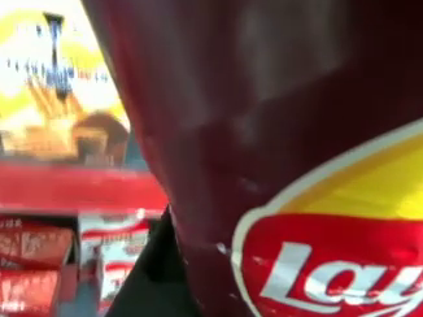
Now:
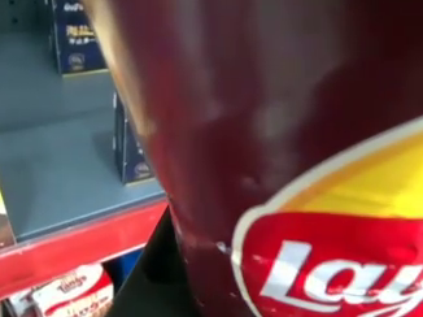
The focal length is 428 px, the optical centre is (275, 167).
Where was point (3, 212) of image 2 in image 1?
[127, 127]
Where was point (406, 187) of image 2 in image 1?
moved
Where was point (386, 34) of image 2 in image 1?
on the gripper
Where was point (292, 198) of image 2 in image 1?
moved
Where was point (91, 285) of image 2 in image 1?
hidden
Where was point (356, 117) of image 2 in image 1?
on the gripper
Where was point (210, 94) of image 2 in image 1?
on the gripper
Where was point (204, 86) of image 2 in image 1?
on the gripper
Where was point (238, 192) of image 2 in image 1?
on the gripper
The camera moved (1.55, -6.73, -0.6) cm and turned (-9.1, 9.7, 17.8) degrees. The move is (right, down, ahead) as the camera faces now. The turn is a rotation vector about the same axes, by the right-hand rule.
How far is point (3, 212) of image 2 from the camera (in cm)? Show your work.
Match in image 1: (127, 127)
Lens distortion: small
With the camera's turn undone = (127, 127) rotated by (9.1, -9.7, -17.8) degrees = (20, 116)
Disparity in y = 116 − 212 = -96 px
Pixels from centre = 116 − 167 = -51 px
Depth = (focal length × move down − pixels from centre × move ahead) ÷ disparity = (428 × (-6.73) − (-51) × (-0.6)) ÷ (-96) = (-2880.44 − 30.6) ÷ (-96) = -2911.04 ÷ (-96) = 30.3 cm
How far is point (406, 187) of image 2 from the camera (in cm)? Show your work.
Match in image 1: it moved, so can't triangulate
Depth by eye ≈ 4.5 cm
